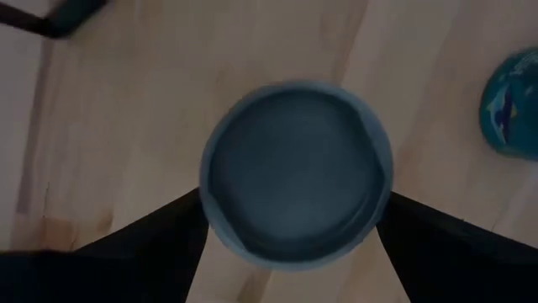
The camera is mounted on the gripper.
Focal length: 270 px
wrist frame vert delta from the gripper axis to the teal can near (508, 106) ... 3.1 centimeters up
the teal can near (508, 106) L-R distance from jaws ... 11.0 centimeters right
